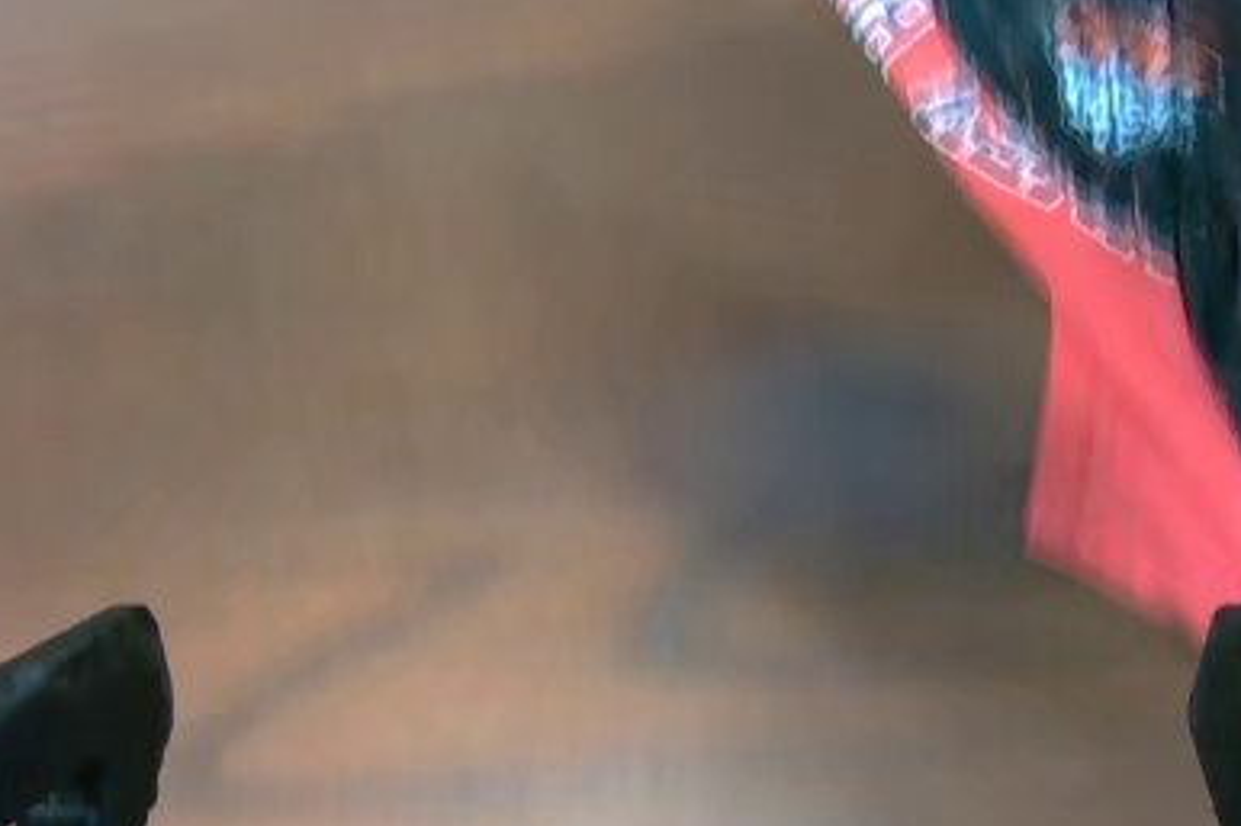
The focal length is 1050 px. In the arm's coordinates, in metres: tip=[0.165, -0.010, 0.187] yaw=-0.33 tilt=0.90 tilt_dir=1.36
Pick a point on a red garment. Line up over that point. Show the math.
Red garment: pixel (1204, 522)
Where the gripper would land: (794, 783)
Gap right in the picture ≈ 0.115 m
Gap up in the picture ≈ 0.066 m
Picture right, in the arm's axes = (cos(yaw), sin(yaw)) = (cos(-0.33), sin(-0.33)) = (0.946, -0.324)
Picture up, in the arm's axes = (-sin(yaw), cos(yaw)) = (0.324, 0.946)
Move = gap right * picture right + gap up * picture up = 0.115 * (0.946, -0.324) + 0.066 * (0.324, 0.946) = (0.130, 0.025) m
New position = tip + move = (0.165, -0.010) + (0.130, 0.025) = (0.295, 0.015) m
Distance to move = sqrt(0.130^2 + 0.025^2) = 0.132 m
Lined up before the move (within 0.02 m)? 0.132 >= 0.02, so no
